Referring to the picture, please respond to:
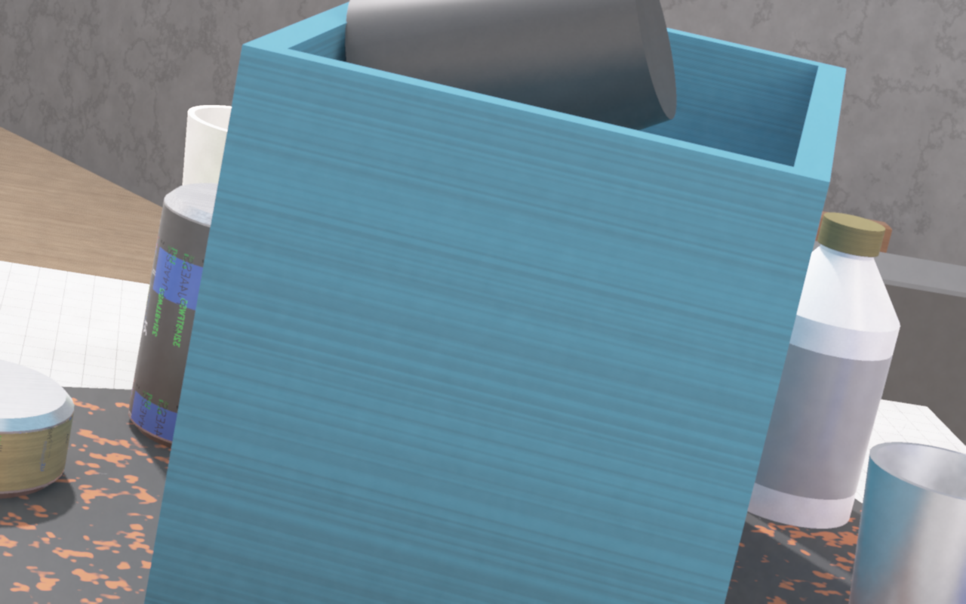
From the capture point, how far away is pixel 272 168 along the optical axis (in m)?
0.75

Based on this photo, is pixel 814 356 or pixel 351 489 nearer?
pixel 351 489

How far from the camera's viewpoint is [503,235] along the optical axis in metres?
0.74

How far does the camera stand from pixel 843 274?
104.5cm

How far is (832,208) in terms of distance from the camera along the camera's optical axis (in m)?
3.55

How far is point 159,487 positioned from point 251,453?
0.18 meters

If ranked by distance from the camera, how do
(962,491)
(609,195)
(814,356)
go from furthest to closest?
(814,356)
(962,491)
(609,195)

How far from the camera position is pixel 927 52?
3408 millimetres

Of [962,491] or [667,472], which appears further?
[962,491]

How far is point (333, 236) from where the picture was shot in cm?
74.9

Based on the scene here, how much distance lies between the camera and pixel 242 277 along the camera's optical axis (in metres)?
0.76

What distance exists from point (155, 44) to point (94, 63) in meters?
0.22

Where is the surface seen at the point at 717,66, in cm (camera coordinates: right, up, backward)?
(10.6, 10.6, -100.0)

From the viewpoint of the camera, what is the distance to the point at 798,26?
11.736 ft

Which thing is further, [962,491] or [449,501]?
[962,491]

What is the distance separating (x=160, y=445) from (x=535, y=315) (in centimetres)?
30.4

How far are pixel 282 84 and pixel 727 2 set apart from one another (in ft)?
9.86

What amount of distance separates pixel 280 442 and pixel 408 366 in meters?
0.06

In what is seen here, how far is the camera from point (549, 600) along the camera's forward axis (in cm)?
76.4

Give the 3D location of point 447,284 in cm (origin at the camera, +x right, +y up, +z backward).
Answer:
(-1.2, 0.6, -74.5)

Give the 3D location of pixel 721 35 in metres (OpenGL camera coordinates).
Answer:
(0.399, 0.444, -3.687)

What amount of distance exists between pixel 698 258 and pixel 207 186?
1.134ft

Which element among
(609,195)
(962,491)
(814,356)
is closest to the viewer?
(609,195)
